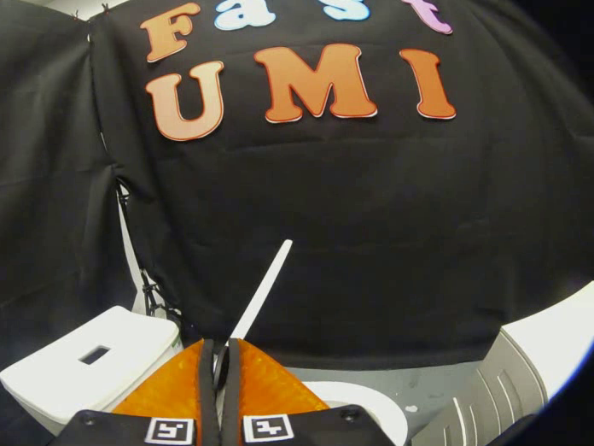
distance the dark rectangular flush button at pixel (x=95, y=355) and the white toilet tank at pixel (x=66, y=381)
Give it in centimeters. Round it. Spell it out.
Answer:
nine centimetres
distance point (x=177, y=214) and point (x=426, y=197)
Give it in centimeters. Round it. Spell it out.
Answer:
one hundred five centimetres
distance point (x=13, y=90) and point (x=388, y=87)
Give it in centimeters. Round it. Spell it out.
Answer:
one hundred forty-one centimetres
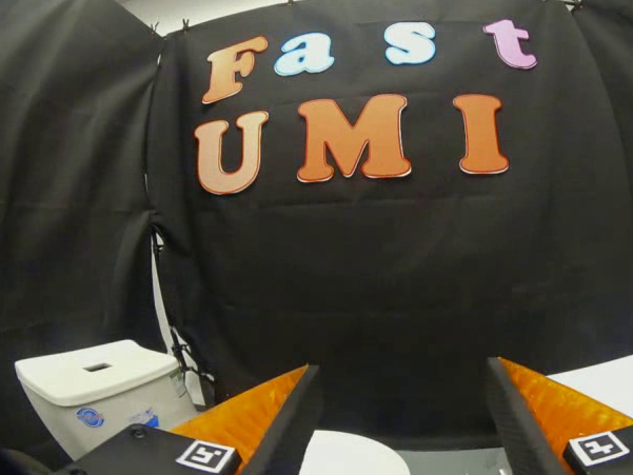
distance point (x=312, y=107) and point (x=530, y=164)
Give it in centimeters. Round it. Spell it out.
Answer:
eighty-three centimetres
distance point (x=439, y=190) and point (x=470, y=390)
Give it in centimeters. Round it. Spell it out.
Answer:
eighty-six centimetres
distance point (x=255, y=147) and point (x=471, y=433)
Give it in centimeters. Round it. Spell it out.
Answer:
one hundred fifty-eight centimetres
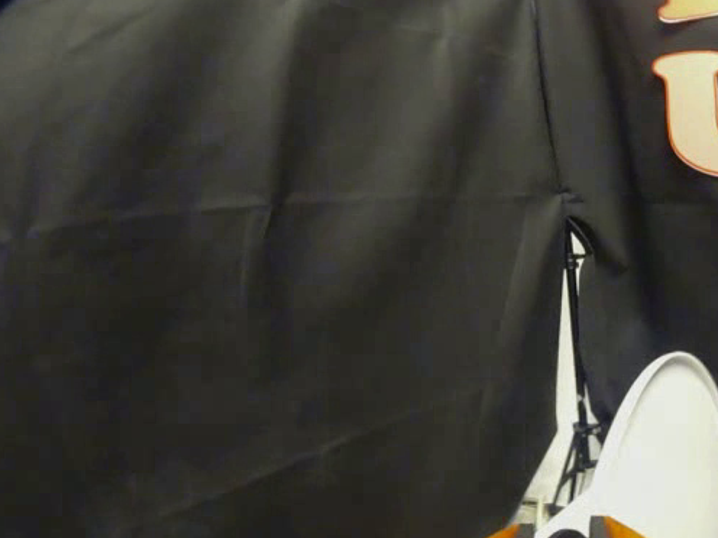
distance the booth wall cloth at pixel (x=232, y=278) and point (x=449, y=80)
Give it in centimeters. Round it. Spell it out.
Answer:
sixty-five centimetres
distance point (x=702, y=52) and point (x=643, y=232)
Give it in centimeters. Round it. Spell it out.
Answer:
fifty-five centimetres
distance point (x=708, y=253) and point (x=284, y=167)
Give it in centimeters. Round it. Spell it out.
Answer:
eighty-nine centimetres
